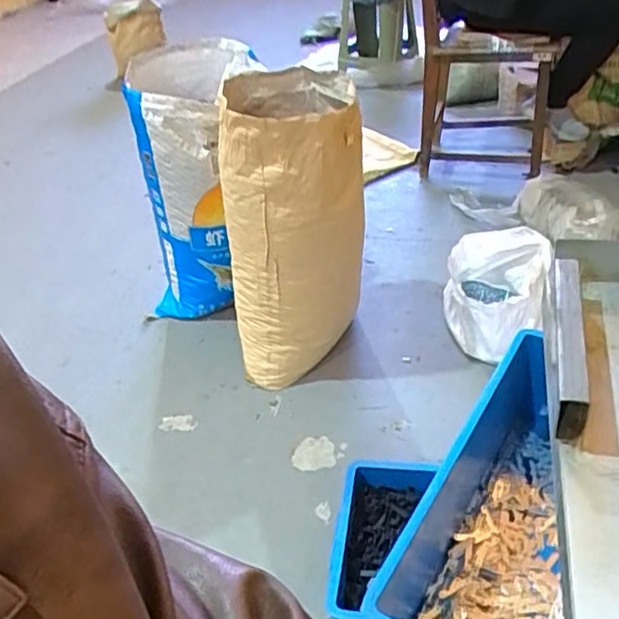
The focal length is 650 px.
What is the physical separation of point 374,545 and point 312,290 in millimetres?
644

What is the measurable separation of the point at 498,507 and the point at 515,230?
3.286 feet

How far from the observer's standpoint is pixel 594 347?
20.61 inches

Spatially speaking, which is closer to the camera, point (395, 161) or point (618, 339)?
point (618, 339)

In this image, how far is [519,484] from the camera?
1133mm

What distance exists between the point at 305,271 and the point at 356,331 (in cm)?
40.4

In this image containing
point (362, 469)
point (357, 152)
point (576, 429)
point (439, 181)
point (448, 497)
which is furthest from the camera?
point (439, 181)

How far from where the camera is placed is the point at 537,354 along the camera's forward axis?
115.3 centimetres

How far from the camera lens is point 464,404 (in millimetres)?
1560

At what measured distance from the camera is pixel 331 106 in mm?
1570

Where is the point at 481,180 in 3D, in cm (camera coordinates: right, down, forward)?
(71.2, -53.4, 268.4)

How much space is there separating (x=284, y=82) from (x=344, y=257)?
0.47 m

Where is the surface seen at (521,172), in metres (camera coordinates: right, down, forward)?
(0.856, -0.556, 2.625)

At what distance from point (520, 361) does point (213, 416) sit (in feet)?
2.91

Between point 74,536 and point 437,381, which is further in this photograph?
point 437,381

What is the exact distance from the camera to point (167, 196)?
1.73 meters

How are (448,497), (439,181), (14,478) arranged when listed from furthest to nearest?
(439,181) → (448,497) → (14,478)

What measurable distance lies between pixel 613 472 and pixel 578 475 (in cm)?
2.3

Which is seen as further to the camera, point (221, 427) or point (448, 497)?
point (221, 427)

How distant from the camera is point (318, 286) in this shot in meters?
1.57

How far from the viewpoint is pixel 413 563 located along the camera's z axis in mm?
1017

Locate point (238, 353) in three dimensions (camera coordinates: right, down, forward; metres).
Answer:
(-0.195, 0.122, 1.798)

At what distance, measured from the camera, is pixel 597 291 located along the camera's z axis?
1.898 feet
